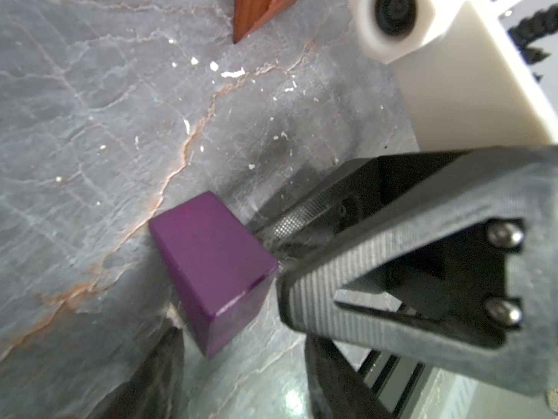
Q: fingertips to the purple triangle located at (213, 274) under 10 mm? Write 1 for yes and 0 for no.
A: 0
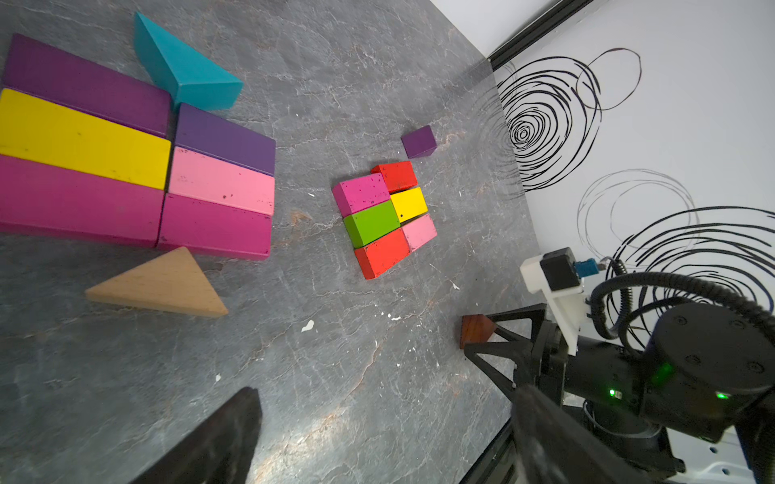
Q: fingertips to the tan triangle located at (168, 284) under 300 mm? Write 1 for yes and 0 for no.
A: 1
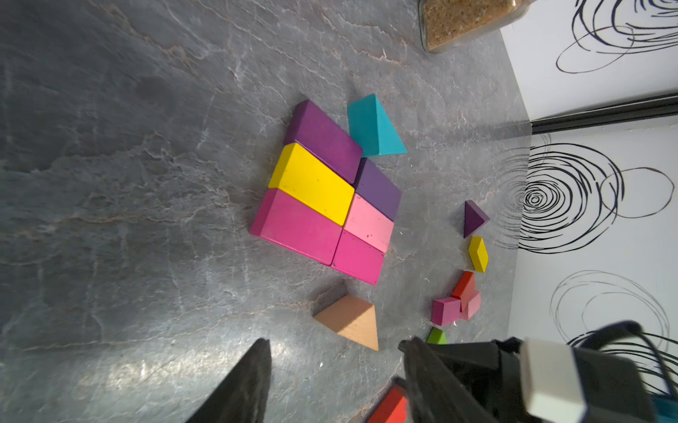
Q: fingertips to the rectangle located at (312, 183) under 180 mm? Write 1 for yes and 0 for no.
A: 1
